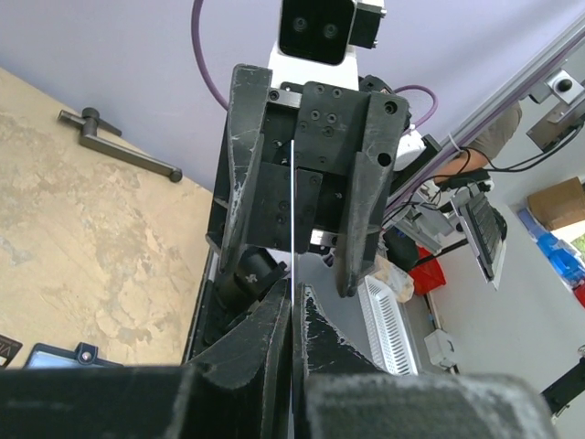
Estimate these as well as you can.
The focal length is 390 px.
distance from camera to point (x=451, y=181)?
approximately 832 millimetres

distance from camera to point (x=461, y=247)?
approximately 3148 millimetres

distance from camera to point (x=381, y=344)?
approximately 873 millimetres

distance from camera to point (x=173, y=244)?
approximately 716 millimetres

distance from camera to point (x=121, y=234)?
approximately 657 millimetres

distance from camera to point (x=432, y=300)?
approximately 3152 millimetres

